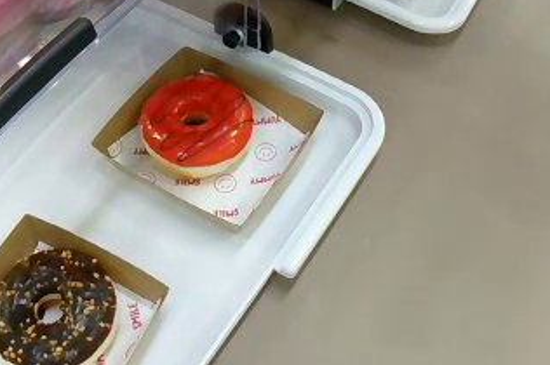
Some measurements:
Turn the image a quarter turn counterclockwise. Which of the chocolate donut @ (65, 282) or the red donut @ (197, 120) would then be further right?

The chocolate donut

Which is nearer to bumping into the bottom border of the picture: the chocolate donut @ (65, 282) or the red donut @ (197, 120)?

The chocolate donut

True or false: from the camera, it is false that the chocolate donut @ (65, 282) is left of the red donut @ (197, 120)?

False

